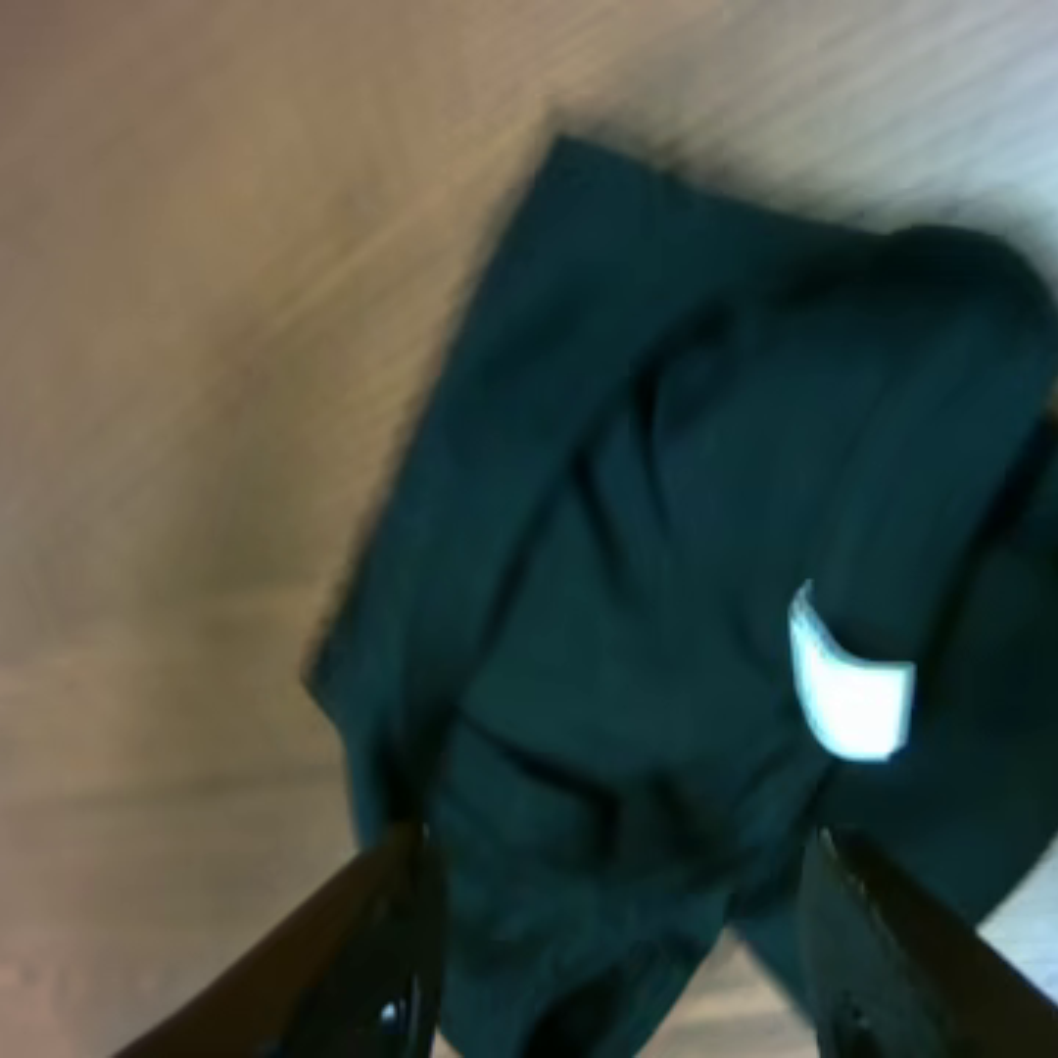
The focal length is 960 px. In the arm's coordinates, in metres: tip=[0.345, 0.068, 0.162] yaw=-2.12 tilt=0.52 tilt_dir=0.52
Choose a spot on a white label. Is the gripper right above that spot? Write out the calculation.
White label: at (853, 692)
Spot straight below the gripper: (878, 598)
Gap right in the picture: about -0.004 m
Gap up in the picture: about -0.021 m
Picture right, in the arm's axes = (cos(yaw), sin(yaw)) = (cos(-2.12), sin(-2.12)) = (-0.522, -0.853)
Picture up, in the arm's axes = (-sin(yaw), cos(yaw)) = (0.853, -0.522)
Move = gap right * picture right + gap up * picture up = -0.004 * (-0.522, -0.853) + (-0.021) * (0.853, -0.522) = (-0.016, 0.014) m
Target = tip + move = (0.345, 0.068) + (-0.016, 0.014) = (0.329, 0.082) m
Length of the move = sqrt((-0.016)^2 + 0.014^2) = 0.021 m
Lined up (within 0.02 m)? 0.021 >= 0.02, so no
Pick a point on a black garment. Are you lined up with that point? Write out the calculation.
Black garment: at (736, 421)
Spot straight below the gripper: (878, 598)
Gap right in the picture: about -0.033 m
Gap up in the picture: about 0.035 m
Picture right, in the arm's axes = (cos(yaw), sin(yaw)) = (cos(-2.12), sin(-2.12)) = (-0.522, -0.853)
Picture up, in the arm's axes = (-sin(yaw), cos(yaw)) = (0.853, -0.522)
Move = gap right * picture right + gap up * picture up = -0.033 * (-0.522, -0.853) + 0.035 * (0.853, -0.522) = (0.047, 0.010) m
Target = tip + move = (0.345, 0.068) + (0.047, 0.010) = (0.392, 0.078) m
Length of the move = sqrt(0.047^2 + 0.010^2) = 0.048 m
Lined up (within 0.02 m)? 0.048 >= 0.02, so no
